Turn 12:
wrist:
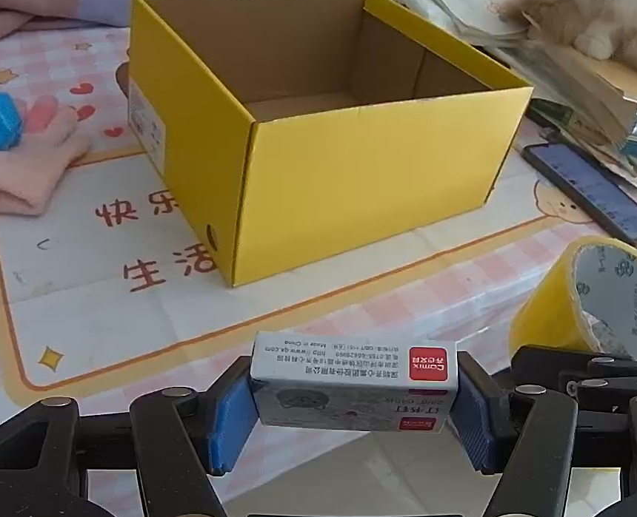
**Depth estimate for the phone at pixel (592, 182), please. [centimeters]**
51.6 cm

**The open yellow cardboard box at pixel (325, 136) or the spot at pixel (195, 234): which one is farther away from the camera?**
the spot at pixel (195, 234)

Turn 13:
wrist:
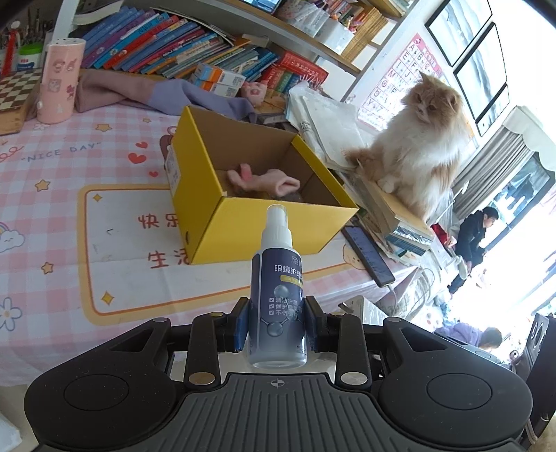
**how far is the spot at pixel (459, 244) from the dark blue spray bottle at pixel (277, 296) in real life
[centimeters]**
295.0 cm

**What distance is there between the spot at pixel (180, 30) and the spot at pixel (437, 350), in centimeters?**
79.9 cm

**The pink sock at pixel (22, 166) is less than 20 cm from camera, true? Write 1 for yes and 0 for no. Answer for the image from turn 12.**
0

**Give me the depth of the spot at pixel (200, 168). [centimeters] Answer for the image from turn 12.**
33.2 cm

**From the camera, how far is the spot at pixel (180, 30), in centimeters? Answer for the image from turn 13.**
49.0 cm

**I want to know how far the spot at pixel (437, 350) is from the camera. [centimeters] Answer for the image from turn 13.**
6.5 cm

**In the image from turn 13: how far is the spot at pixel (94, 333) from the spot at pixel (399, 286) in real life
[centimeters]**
82.0 cm

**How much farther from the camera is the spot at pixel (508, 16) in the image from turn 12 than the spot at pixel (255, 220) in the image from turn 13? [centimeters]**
36.4 cm

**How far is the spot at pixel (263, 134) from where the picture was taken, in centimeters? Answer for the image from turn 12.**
26.8 cm

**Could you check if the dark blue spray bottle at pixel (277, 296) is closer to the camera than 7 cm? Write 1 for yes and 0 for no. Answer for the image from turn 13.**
0

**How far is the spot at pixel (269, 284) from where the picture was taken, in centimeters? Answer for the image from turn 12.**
35.0 cm

